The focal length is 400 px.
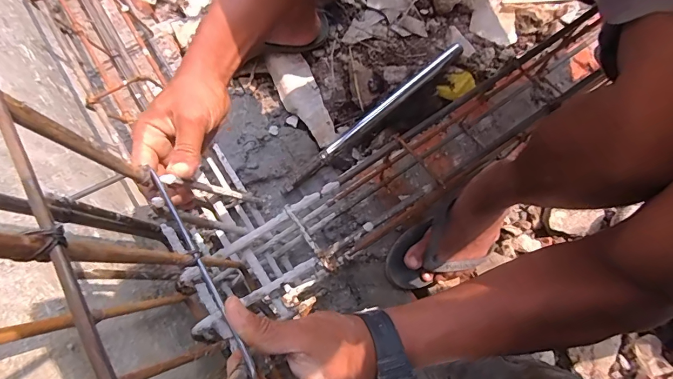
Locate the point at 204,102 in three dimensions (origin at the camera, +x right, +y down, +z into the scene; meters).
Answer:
(-0.122, -0.080, 0.367)

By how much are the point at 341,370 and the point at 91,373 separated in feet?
0.583

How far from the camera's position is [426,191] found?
18.69 inches

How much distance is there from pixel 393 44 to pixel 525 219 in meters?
0.419

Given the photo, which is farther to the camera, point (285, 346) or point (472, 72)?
point (472, 72)

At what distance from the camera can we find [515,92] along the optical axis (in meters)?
0.723

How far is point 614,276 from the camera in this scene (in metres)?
0.321

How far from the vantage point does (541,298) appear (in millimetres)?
324

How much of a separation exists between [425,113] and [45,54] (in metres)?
0.646

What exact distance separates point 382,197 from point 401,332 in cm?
38.9

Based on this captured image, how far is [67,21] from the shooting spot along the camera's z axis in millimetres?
744

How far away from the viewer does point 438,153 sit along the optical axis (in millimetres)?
711

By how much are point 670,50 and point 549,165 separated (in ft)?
0.561

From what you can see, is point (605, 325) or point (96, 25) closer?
point (605, 325)

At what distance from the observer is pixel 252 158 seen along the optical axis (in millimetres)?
695

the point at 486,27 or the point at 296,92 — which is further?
the point at 486,27

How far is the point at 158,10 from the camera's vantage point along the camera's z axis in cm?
77.7

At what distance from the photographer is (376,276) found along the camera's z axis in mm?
650

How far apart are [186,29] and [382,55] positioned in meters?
0.377

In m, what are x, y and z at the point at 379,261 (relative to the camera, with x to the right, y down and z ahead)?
(0.071, 0.119, 0.662)

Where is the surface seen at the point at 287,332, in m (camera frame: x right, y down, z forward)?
(-0.036, 0.102, 0.283)

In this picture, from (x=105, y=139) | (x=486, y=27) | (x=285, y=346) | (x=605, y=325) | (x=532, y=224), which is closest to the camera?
(x=285, y=346)

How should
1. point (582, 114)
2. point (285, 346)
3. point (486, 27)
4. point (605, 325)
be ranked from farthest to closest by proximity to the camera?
point (486, 27)
point (582, 114)
point (605, 325)
point (285, 346)
